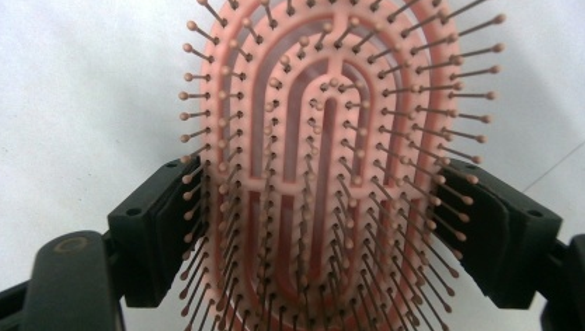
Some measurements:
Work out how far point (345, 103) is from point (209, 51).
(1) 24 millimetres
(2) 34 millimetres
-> (2)
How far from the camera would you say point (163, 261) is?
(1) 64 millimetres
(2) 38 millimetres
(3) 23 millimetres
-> (1)
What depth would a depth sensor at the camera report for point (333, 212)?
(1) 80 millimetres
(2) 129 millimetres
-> (1)
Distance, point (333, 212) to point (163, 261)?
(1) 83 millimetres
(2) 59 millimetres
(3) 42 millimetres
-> (3)
